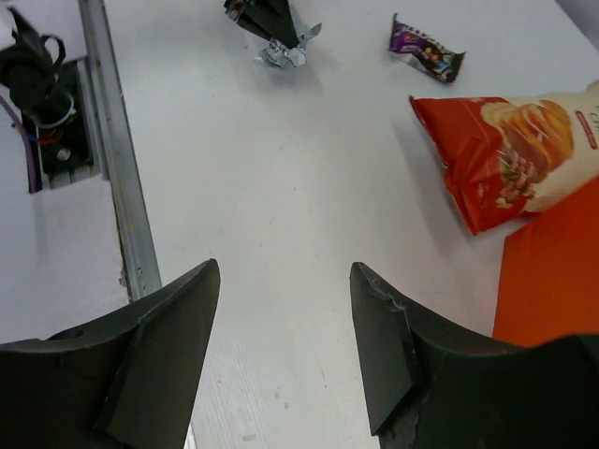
- the point at [156, 375] vs the point at [249, 238] nearer: point at [156, 375]
- distance the point at [288, 206] to the metal rail located at [116, 160] (centimeters): 26.7
- depth of the metal rail located at [116, 160] (centimeters): 53.3
- depth to the point at [284, 97] (centimeters): 55.0
- the point at [288, 206] camera range (centimeters): 48.9
- deeper of the point at [491, 236] and the point at [235, 60]: point at [235, 60]
- depth to the point at [156, 275] (centimeters): 47.1
